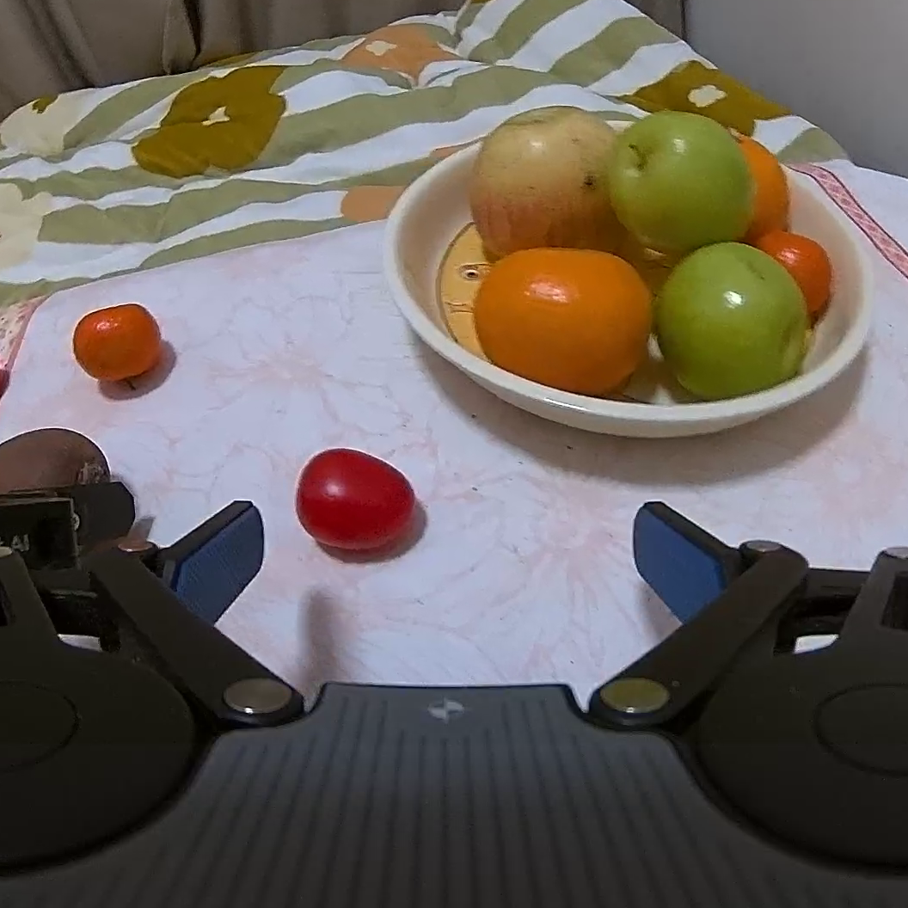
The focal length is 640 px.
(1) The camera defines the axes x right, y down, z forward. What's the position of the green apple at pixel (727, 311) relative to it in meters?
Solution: (0.087, -0.015, 0.182)
